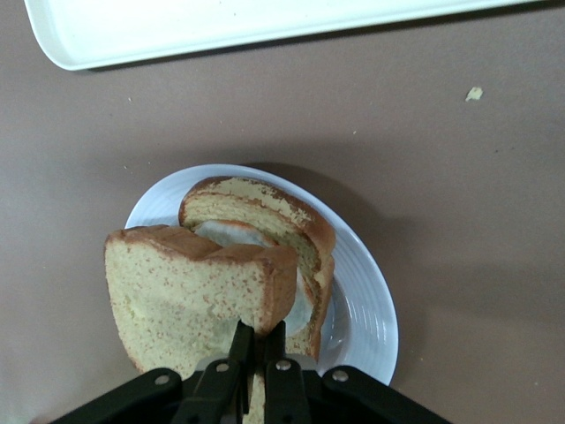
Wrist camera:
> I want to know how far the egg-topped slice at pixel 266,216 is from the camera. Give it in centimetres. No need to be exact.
18 centimeters
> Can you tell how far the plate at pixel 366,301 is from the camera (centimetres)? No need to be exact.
20 centimeters
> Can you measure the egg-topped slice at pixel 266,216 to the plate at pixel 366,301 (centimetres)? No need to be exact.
8 centimeters
